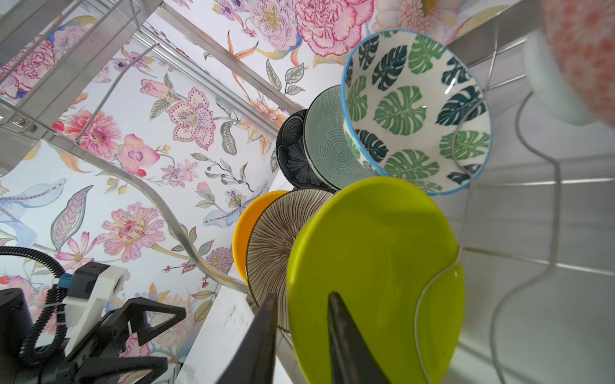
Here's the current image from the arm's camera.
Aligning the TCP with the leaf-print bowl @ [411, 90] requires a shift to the right.
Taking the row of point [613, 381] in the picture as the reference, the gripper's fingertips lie above it.
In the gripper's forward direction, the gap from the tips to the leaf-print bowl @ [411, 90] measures 15.0 cm.
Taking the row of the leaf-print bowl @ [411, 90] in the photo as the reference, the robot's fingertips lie below it.
